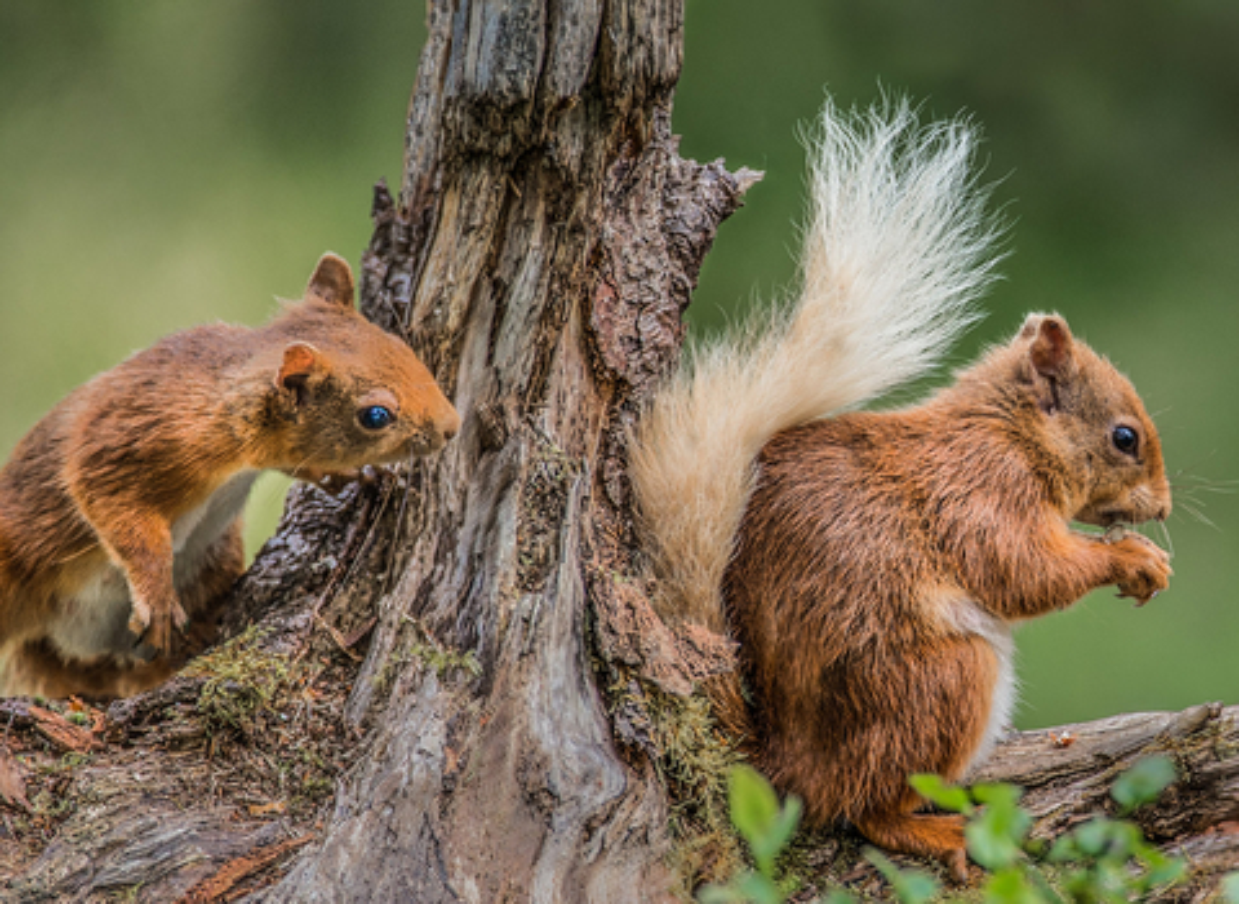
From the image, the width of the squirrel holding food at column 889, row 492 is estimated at one hundred sixty-five millimetres.
